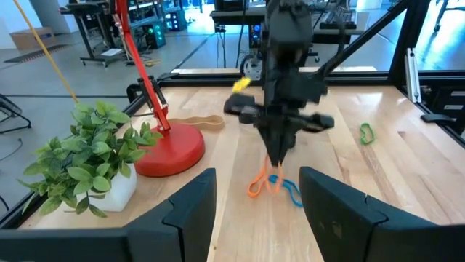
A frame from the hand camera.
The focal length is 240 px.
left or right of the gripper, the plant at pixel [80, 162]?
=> left
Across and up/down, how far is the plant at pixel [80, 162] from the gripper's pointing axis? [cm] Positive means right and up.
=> -19.6, -7.3
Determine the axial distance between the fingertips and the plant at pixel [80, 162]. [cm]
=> 15.5
